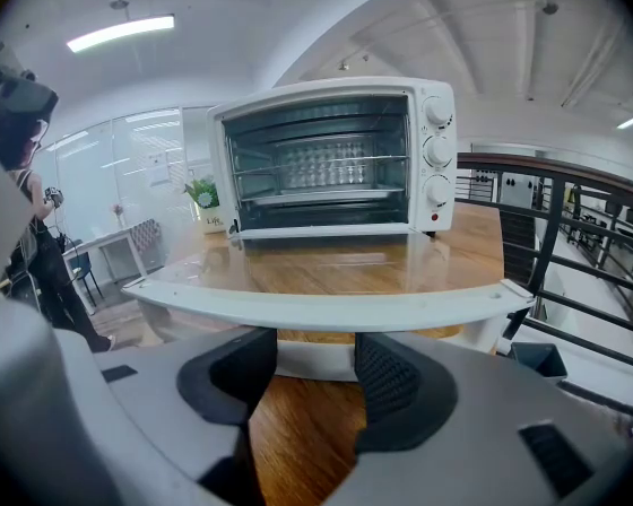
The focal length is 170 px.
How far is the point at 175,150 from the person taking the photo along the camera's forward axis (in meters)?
1.948

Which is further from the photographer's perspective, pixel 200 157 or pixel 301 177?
pixel 200 157

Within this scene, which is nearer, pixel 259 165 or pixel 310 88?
pixel 310 88

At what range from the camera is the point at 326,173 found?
1.531 feet

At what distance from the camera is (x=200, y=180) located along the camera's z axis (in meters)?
0.397

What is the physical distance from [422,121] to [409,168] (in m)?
0.077

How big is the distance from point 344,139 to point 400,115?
19.8 centimetres

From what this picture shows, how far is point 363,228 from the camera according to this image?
28.2 cm

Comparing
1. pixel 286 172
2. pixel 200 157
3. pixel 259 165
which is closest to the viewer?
pixel 259 165

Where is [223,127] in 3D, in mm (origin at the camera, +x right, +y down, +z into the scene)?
(-166, -219, 233)

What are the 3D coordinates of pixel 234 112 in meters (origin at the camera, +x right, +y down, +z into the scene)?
(-0.138, -0.232, 0.214)

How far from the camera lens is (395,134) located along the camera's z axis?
0.862ft

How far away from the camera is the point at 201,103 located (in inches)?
72.06

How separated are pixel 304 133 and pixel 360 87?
0.178 metres

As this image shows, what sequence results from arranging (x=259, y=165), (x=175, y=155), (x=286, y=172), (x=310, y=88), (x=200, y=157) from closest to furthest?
1. (x=310, y=88)
2. (x=259, y=165)
3. (x=286, y=172)
4. (x=175, y=155)
5. (x=200, y=157)

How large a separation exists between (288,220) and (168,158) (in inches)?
121.50

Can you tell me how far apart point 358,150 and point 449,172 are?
273mm

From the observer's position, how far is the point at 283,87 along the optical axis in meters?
0.190

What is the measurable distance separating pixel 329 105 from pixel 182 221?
3.106 m

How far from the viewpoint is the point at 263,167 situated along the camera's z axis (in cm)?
40.2

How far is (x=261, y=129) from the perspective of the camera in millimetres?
275

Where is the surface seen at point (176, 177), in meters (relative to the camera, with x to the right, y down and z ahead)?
(-2.221, -1.152, 2.103)

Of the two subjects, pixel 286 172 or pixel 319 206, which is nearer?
pixel 319 206
